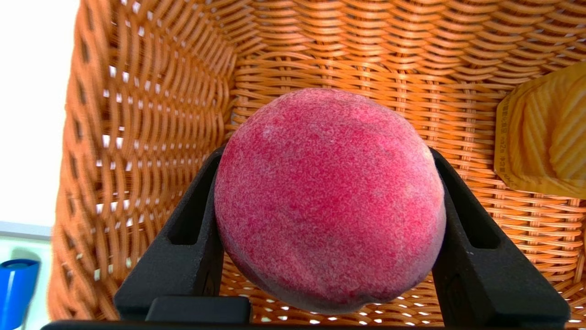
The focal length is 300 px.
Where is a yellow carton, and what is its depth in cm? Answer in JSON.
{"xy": [545, 147], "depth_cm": 13.9}
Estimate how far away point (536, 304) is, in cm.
6.7
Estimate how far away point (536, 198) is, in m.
0.18
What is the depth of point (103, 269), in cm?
10.9
